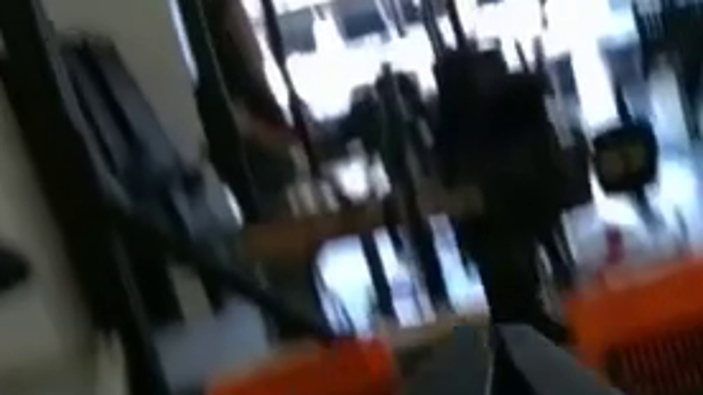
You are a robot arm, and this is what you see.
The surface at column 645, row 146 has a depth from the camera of 588 millimeters.
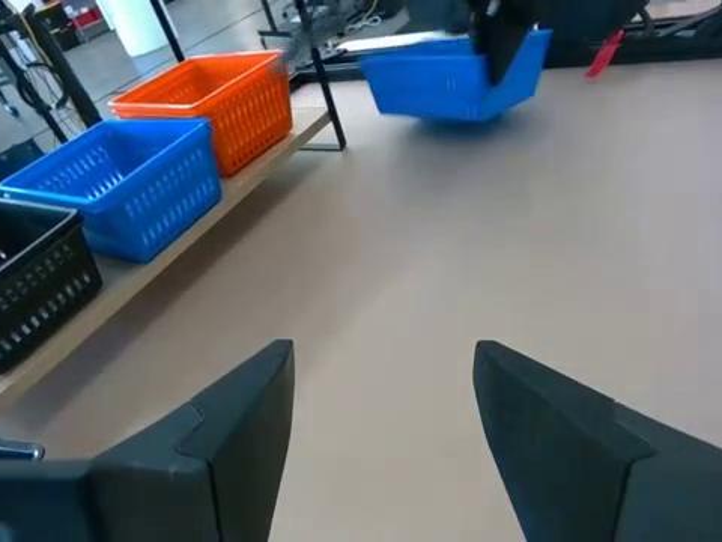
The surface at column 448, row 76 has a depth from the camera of 470 millimeters.
